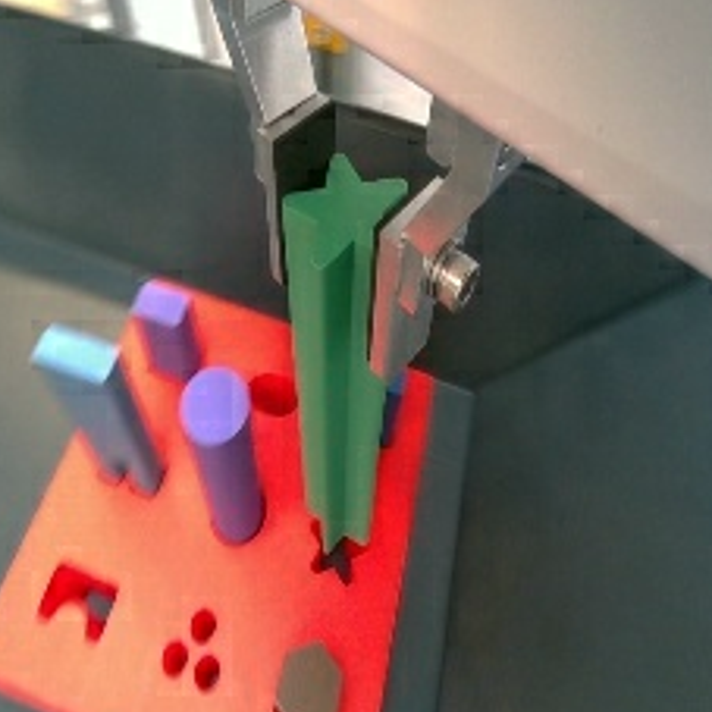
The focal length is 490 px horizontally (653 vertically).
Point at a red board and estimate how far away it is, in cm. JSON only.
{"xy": [161, 559], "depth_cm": 30.2}
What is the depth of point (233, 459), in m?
0.24
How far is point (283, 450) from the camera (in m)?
0.34
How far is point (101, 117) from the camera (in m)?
0.38
